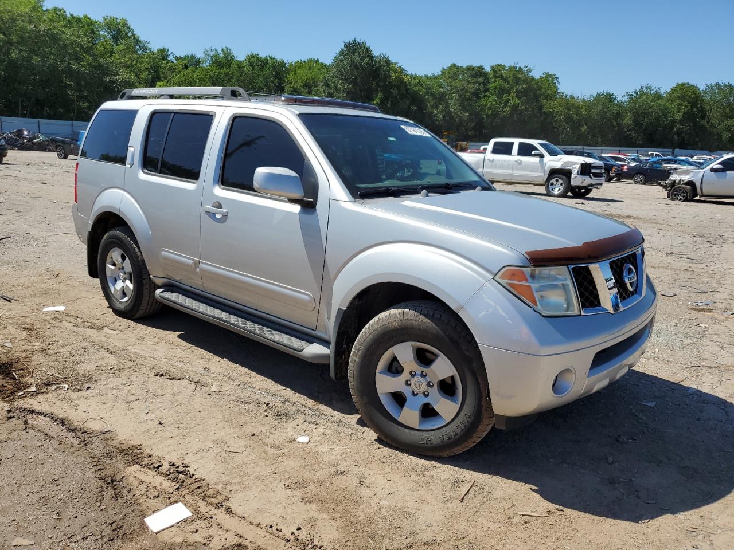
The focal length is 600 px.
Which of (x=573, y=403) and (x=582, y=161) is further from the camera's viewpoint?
(x=582, y=161)

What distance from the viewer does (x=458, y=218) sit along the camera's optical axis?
3.39 m

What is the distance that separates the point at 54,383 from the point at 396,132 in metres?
3.09

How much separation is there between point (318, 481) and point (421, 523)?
0.62 m

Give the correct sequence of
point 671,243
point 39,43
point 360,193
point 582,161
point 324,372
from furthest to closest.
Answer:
point 39,43
point 582,161
point 671,243
point 324,372
point 360,193

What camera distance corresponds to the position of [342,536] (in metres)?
2.75

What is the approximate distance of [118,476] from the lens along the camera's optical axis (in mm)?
3150

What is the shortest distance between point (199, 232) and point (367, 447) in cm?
208

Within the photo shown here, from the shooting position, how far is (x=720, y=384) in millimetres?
4617

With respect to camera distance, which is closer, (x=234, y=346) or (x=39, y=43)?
(x=234, y=346)

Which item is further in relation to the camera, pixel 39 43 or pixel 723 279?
pixel 39 43

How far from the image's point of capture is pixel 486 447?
361 centimetres

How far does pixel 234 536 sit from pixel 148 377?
2.02 m

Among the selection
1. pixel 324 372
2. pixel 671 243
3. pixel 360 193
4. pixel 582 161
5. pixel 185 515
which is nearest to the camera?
pixel 185 515

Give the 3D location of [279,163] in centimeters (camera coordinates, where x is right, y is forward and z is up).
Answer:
(-60, 411, 76)

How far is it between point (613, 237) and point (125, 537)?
2940 mm

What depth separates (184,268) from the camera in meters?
4.75

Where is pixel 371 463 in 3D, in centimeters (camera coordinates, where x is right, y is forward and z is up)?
(2, 339, -106)

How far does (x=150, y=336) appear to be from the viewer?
530cm

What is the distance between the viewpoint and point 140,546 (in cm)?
263

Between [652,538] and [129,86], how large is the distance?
73.5 metres

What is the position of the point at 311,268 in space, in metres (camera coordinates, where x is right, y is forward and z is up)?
(-0.35, 3.80, 0.04)

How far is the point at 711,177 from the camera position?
20.9m
